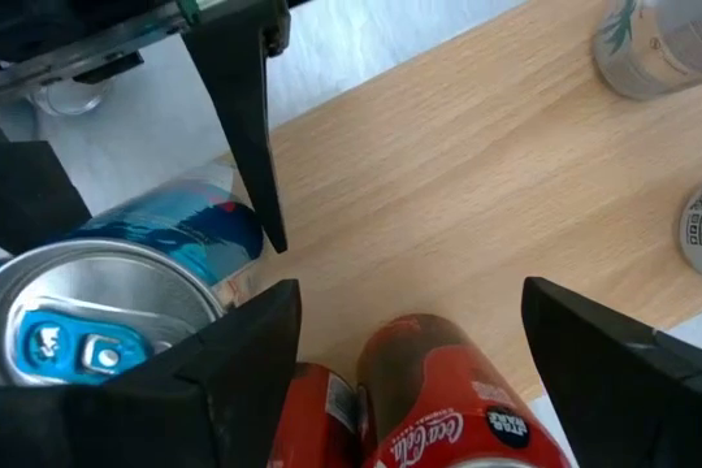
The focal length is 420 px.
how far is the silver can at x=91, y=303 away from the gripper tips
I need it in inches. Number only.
3.1

